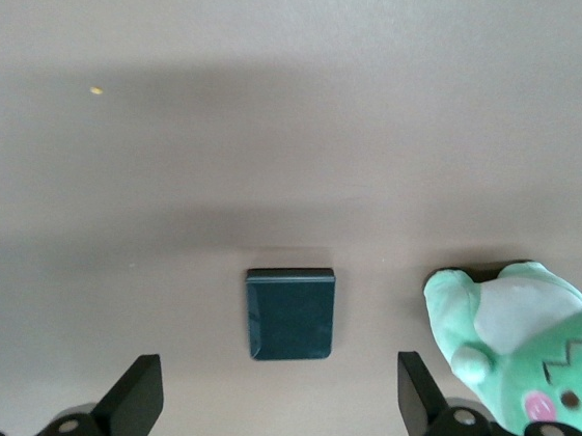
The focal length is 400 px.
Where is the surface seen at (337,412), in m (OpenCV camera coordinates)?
(0.046, 0.191, 0.392)

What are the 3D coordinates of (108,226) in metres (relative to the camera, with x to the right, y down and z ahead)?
(-0.139, 0.007, 0.311)

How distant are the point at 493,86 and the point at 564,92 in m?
0.05

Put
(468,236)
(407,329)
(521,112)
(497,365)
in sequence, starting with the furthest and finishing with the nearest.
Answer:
(407,329) > (468,236) > (521,112) > (497,365)

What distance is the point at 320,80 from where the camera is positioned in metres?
0.27

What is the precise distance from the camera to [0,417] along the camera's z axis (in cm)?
38.5

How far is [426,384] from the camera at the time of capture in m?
0.12

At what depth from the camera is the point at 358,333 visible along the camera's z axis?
35.5 centimetres

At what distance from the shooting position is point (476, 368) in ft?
0.83

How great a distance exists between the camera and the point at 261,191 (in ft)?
0.99

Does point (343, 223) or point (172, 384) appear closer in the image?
point (343, 223)

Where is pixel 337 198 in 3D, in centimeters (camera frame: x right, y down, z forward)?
(3.6, -1.5, 30.5)

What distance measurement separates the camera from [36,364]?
0.36 meters

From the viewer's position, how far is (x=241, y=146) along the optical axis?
288 millimetres

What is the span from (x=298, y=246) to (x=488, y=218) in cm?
15.3

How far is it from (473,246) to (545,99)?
12.2cm

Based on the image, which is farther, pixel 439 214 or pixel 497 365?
pixel 439 214

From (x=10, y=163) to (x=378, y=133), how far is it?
26.3cm

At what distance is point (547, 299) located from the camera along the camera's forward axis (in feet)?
0.83

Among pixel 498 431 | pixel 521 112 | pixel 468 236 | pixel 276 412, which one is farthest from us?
pixel 276 412

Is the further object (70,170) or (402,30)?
(70,170)

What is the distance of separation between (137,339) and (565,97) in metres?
0.39

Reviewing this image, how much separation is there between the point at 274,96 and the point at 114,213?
14.9 centimetres
